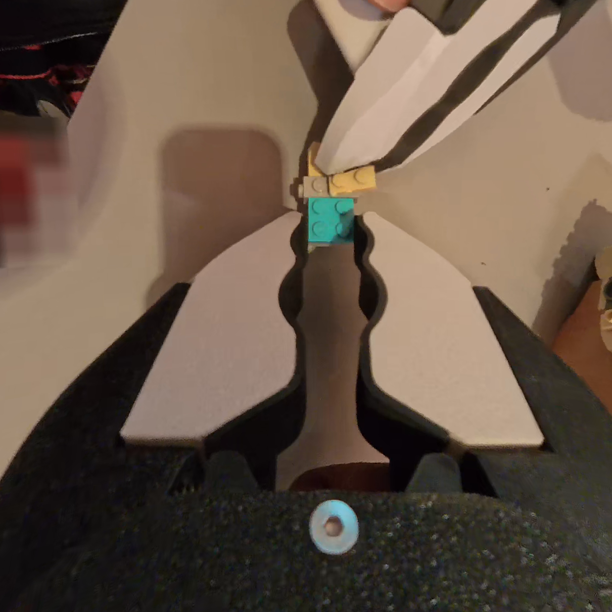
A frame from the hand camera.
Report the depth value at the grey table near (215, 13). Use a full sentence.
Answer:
The camera is separated from the grey table near (215, 13) by 156 mm.
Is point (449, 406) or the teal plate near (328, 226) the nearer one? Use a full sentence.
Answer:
Between point (449, 406) and the teal plate near (328, 226), the one more in the foreground is point (449, 406).
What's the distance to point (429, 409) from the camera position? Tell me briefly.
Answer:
Point (429, 409) sits 70 mm from the camera.
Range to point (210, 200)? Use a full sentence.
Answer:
From where the picture was taken, point (210, 200) is about 164 mm away.
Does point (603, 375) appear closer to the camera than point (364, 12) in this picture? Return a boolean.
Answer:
false
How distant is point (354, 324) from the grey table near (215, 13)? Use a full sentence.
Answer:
The grey table near (215, 13) and point (354, 324) sit about 142 mm from each other.
